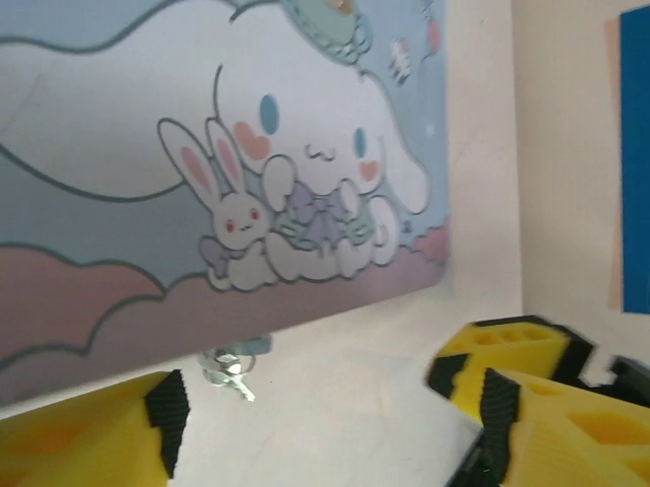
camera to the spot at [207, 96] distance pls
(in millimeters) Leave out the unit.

72

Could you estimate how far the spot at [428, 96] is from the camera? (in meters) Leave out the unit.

0.149

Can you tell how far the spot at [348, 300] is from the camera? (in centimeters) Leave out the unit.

10.8

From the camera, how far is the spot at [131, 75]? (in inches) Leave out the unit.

2.4

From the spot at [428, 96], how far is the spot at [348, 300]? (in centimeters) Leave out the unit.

8.8

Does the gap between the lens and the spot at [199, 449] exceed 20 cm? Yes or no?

No.

